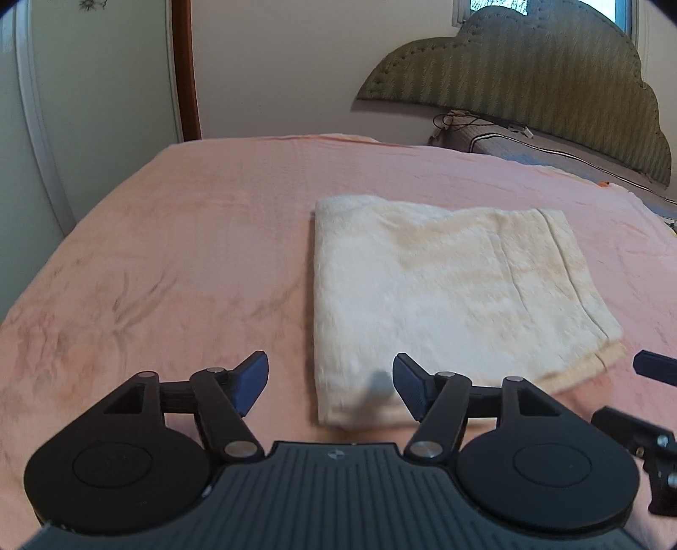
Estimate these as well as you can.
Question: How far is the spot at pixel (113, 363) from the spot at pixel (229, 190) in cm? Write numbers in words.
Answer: Twenty-seven centimetres

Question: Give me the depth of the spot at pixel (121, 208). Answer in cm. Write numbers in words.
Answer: Thirty-four centimetres

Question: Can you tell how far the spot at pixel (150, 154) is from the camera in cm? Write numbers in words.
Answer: Ninety-nine centimetres

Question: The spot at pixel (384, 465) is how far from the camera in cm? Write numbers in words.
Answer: Six centimetres

